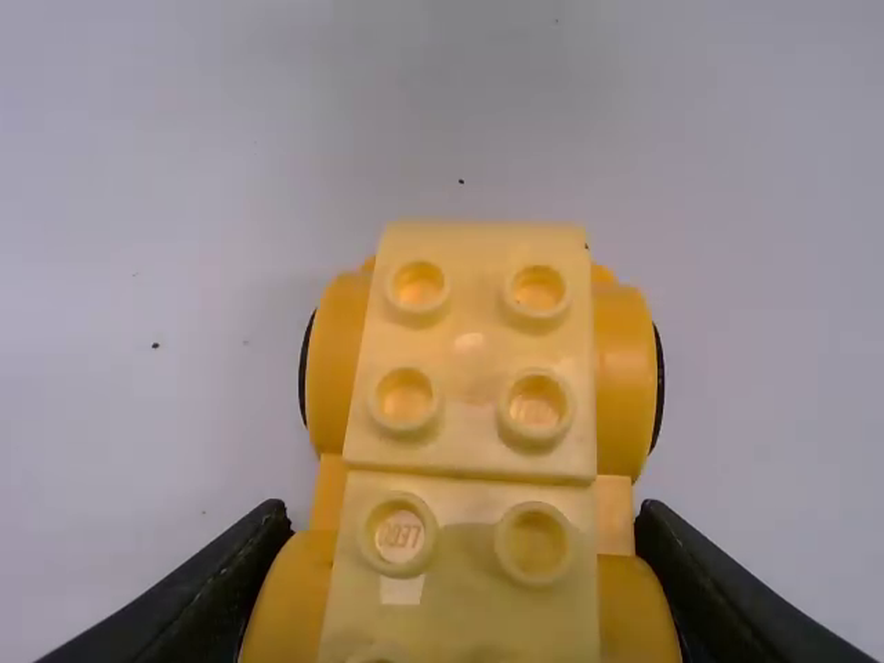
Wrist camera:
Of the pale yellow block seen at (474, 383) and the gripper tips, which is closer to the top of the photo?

the pale yellow block seen at (474, 383)

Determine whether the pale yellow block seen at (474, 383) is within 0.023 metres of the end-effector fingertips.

no

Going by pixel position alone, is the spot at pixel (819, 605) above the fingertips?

no

